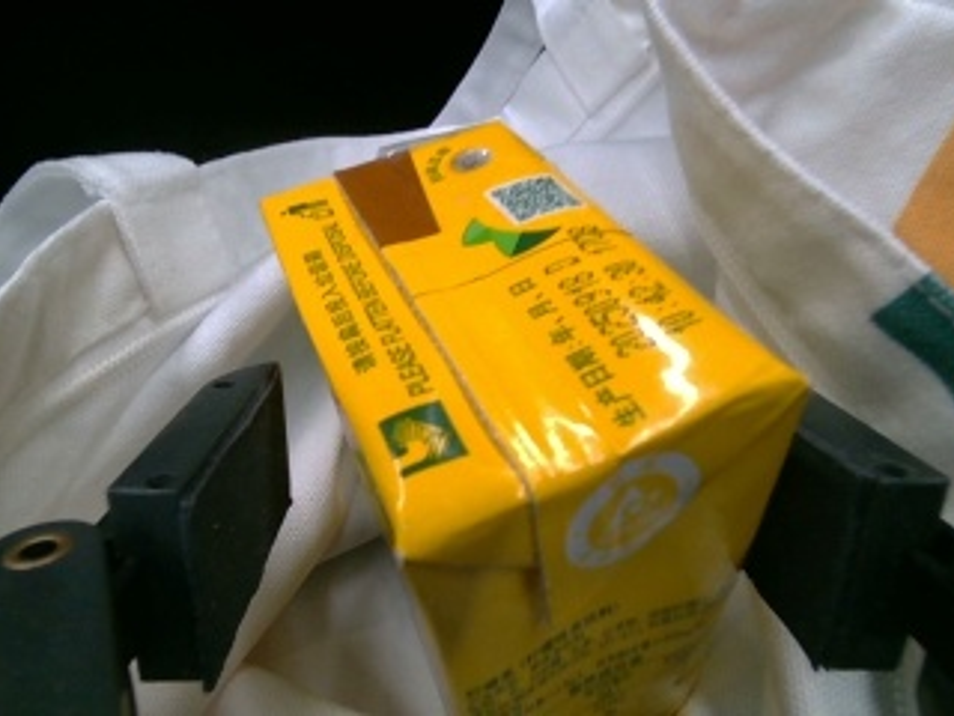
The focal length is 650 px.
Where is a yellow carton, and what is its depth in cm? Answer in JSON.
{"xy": [570, 410], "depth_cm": 5.6}
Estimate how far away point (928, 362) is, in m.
0.087
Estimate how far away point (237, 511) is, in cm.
7.5
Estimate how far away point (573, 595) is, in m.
0.063
